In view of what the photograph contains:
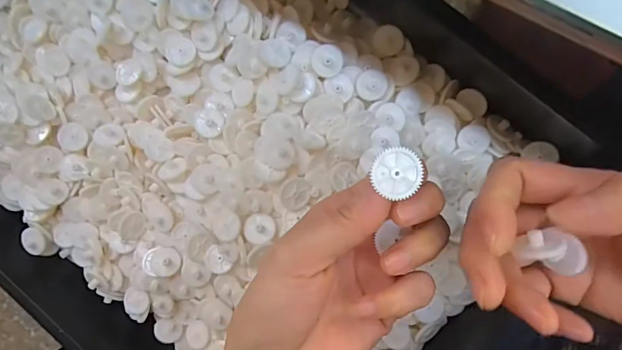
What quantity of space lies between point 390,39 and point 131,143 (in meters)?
0.204

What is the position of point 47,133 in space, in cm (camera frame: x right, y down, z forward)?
(-20.6, -3.3, 31.5)

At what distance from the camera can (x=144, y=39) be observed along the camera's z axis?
30.3 cm

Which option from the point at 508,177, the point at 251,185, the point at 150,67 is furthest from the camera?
the point at 150,67

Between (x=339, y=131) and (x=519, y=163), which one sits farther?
(x=339, y=131)

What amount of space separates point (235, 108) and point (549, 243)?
21.8cm

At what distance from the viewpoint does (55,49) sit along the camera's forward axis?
31.4cm

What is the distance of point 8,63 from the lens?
322 mm

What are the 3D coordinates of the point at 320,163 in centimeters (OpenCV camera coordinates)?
(0.7, -0.8, 27.5)

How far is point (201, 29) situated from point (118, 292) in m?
0.221

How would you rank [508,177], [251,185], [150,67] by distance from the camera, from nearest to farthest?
[508,177] < [251,185] < [150,67]

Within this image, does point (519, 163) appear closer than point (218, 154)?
Yes

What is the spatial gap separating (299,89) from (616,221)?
191mm

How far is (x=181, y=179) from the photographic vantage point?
291 mm

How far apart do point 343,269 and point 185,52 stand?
198 mm

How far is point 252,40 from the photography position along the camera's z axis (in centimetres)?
28.9

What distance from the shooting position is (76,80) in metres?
0.317

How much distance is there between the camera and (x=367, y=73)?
27.9 cm

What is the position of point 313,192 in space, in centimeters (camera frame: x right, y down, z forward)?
(0.2, 1.2, 27.3)

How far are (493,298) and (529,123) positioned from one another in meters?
0.171

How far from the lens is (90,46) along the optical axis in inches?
12.16

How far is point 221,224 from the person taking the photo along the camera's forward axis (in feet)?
0.918

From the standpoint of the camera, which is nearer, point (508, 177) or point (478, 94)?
point (508, 177)
